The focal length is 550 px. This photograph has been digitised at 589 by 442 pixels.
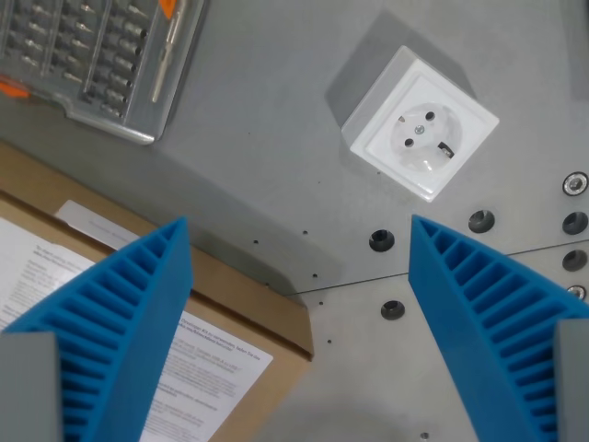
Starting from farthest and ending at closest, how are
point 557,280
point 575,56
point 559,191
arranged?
1. point 557,280
2. point 559,191
3. point 575,56

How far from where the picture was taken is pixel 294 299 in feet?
1.387

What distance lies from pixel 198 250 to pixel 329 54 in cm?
16.2

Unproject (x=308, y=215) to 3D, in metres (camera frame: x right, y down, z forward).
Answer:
(0.008, -0.008, 0.390)

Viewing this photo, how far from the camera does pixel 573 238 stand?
40.0 cm

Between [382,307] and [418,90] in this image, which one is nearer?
[418,90]

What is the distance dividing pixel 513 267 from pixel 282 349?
0.869 ft

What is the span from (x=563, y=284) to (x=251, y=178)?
9.68 inches

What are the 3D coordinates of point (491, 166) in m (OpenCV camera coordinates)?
(0.130, -0.041, 0.375)

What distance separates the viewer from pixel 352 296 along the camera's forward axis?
422 millimetres

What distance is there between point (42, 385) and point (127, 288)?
0.033m

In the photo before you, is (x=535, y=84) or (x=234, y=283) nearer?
(x=535, y=84)

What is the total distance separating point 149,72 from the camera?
33.1 centimetres

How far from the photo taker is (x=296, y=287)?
0.418 m

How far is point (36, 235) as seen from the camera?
328 millimetres

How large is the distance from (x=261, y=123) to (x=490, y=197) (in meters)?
0.165

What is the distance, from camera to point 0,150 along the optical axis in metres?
0.353

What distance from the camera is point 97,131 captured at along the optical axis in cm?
36.1

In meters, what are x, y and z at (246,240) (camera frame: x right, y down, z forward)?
(-0.037, 0.010, 0.399)

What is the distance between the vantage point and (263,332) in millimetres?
360

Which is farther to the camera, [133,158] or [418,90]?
[133,158]

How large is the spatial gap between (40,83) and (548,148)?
32.1 cm

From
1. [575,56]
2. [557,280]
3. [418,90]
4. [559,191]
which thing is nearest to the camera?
[418,90]
